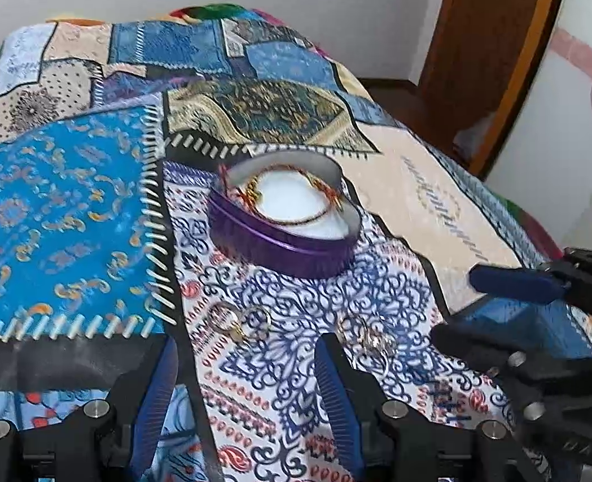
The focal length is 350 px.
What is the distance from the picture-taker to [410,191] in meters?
0.34

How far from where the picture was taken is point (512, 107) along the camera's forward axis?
102.4 centimetres

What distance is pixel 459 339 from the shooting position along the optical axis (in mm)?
143

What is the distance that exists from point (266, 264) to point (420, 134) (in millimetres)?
1785

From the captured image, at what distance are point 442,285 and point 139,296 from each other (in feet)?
0.63

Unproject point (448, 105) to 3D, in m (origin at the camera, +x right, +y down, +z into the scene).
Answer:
(0.966, -0.830, 1.889)

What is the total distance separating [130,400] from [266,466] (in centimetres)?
9.9

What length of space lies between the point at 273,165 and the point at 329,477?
0.20 meters

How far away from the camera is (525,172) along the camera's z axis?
108.4 cm

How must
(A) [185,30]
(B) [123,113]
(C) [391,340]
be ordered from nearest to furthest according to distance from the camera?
(C) [391,340], (B) [123,113], (A) [185,30]

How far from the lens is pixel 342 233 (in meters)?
0.21

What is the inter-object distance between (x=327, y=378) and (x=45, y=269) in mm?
171

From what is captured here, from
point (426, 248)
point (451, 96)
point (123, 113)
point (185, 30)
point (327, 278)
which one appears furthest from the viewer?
point (451, 96)

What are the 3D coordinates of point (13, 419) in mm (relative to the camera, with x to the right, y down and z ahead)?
(-135, 88, 110)

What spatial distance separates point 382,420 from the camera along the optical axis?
71 millimetres

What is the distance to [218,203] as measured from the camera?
215 millimetres

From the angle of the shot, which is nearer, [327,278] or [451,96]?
[327,278]

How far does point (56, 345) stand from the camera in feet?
0.46

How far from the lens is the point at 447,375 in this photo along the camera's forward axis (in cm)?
18.0

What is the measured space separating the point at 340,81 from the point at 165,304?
690 millimetres

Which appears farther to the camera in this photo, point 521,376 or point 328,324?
point 328,324

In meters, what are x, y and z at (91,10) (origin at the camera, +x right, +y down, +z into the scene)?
(-0.761, -0.935, 0.972)

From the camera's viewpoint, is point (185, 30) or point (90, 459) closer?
point (90, 459)
